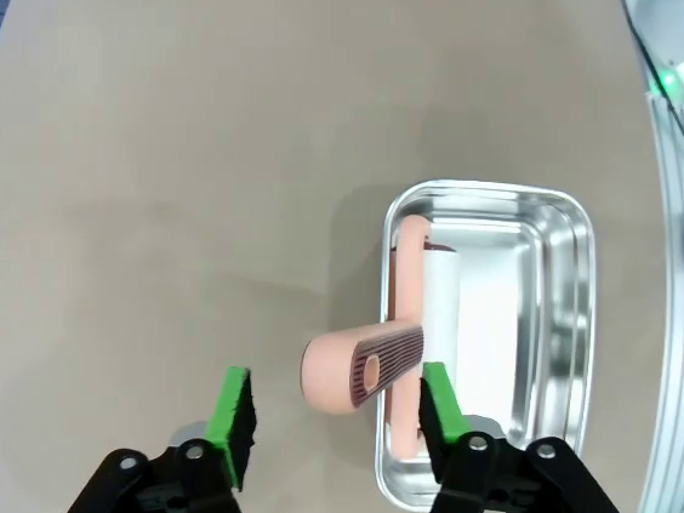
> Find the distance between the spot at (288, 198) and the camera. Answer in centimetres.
Approximately 28.4 cm.
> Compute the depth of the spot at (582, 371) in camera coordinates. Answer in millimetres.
I'd say 228 mm.
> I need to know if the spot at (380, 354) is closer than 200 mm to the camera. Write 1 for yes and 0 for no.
1
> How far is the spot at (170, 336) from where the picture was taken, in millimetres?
It's roughly 274 mm from the lens.
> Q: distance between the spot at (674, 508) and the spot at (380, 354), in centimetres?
Estimated: 61.4 cm.
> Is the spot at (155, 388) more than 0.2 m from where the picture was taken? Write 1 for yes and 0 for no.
1
